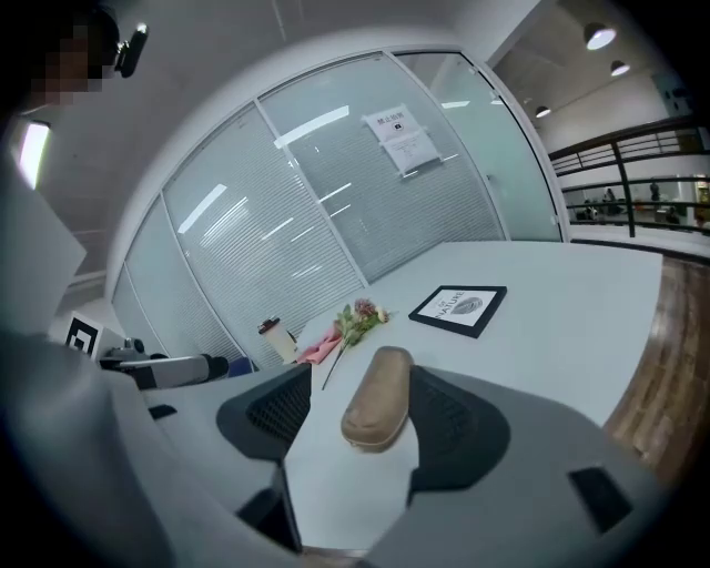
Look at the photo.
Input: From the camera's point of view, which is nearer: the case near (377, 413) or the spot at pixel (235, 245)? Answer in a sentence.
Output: Of the two, the case near (377, 413) and the spot at pixel (235, 245), the one nearest the camera is the case near (377, 413).
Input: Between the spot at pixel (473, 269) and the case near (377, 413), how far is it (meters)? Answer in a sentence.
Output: Taking depth into account, the case near (377, 413) and the spot at pixel (473, 269) are 0.500 meters apart.
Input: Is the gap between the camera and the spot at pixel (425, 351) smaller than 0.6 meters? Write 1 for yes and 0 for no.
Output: 1
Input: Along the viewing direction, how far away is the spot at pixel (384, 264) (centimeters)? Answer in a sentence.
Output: The spot at pixel (384, 264) appears at a camera distance of 101.2 centimeters.
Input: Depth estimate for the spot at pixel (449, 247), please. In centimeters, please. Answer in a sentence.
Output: Seen from the camera, the spot at pixel (449, 247) lies at a depth of 79.0 centimeters.
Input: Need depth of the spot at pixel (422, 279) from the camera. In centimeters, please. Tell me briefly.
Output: The depth of the spot at pixel (422, 279) is 64.5 centimeters.
